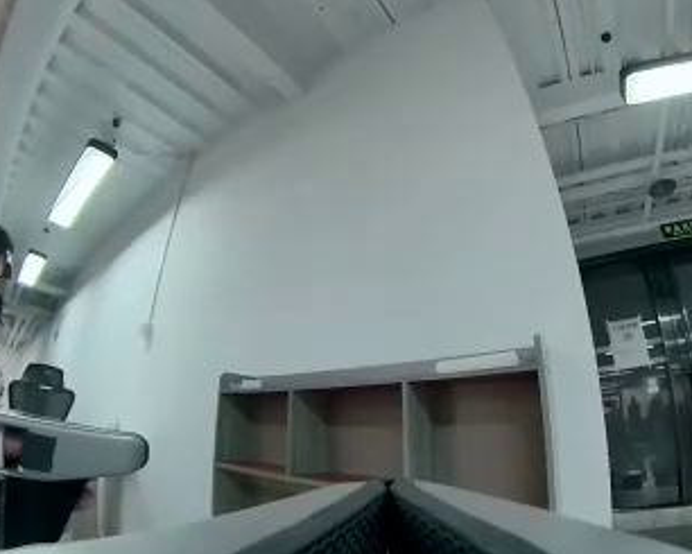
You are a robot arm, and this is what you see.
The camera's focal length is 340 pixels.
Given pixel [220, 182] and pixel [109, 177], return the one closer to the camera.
pixel [220, 182]

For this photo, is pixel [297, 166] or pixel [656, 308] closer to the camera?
pixel [297, 166]

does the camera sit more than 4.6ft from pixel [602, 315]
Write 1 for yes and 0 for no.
1

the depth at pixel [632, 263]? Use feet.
8.9ft

